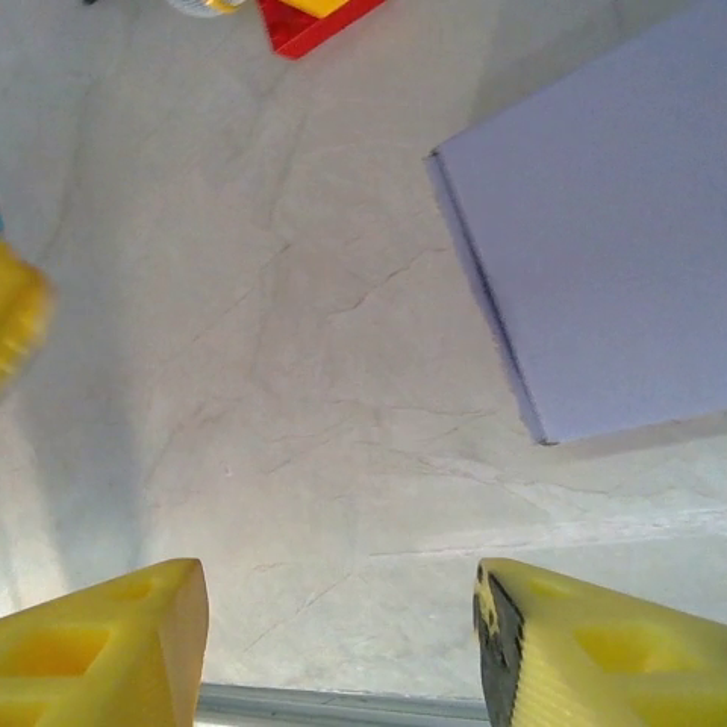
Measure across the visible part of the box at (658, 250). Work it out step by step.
Physical size ≈ 13.0 cm
Endpoints: (617, 50), (692, 415)
Apparent size = √((692 - 617)² + (415 - 50)²) = 373 px
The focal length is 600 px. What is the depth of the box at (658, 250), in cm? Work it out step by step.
Distance = focal length · physical size / apparent size = 600 · 13.0 / 373 = 20.9 cm
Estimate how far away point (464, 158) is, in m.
0.24
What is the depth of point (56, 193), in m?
0.43
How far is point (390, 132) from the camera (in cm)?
28.7
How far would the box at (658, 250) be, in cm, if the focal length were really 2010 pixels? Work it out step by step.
Distance = focal length · physical size / apparent size = 2010 · 13.0 / 373 = 70.1 cm
